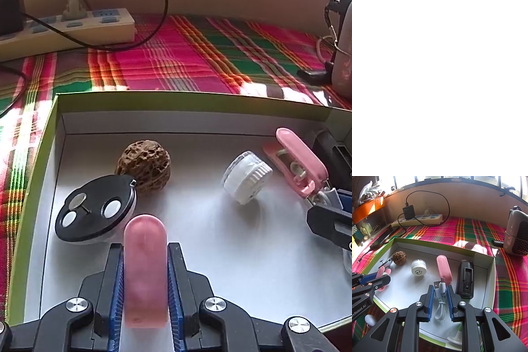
Question: the depth at the surface at x=21, y=111? Answer in inches.
Answer: around 7.7in

Question: I want to know how far the pink cap at x=145, y=271 is from the camera. Answer in inches.
Answer: around 4.0in

Question: How far off is the surface at x=115, y=107 from the white tray at x=233, y=258? Answer in inches.
Answer: around 4.5in

Question: Can you tell me whether the surface at x=159, y=88 or the white tray at x=233, y=258 is closer to the camera?
Answer: the white tray at x=233, y=258

